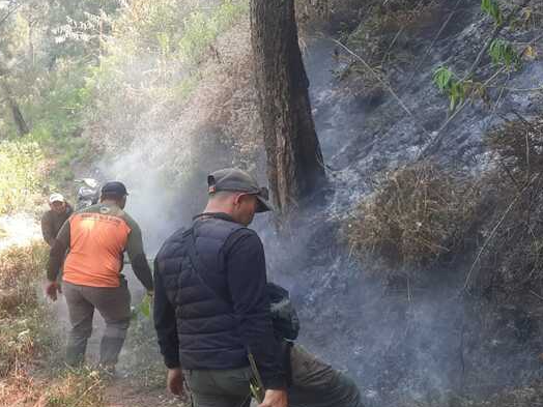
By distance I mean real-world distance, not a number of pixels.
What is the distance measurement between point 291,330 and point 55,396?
2528mm

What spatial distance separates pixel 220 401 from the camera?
11.4ft

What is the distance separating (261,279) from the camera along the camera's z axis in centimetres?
320

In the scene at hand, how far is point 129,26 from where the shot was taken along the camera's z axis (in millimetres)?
14529

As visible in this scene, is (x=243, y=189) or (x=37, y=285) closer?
(x=243, y=189)

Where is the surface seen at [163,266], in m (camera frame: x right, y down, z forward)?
(-0.55, 0.32, 3.41)

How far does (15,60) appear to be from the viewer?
24115 millimetres

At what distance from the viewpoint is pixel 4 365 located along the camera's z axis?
236 inches

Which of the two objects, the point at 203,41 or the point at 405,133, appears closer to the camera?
the point at 405,133

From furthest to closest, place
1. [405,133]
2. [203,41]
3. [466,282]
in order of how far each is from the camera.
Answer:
[203,41] > [405,133] > [466,282]

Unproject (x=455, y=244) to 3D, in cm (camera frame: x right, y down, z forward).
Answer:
(135, 30, 493)

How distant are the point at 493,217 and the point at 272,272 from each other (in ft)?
8.22

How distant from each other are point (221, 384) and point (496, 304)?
2.03 m

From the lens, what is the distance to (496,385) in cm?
405

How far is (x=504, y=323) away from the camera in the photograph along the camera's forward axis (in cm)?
431

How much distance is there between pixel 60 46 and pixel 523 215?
25091mm

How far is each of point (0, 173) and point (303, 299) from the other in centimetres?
851

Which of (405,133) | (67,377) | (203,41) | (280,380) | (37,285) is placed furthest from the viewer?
(203,41)

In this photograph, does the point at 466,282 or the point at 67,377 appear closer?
the point at 466,282

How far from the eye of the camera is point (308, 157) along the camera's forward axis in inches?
258

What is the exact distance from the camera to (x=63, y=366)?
241 inches

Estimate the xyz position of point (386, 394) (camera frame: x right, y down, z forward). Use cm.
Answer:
(77, 127, 457)

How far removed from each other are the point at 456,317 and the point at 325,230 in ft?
6.31
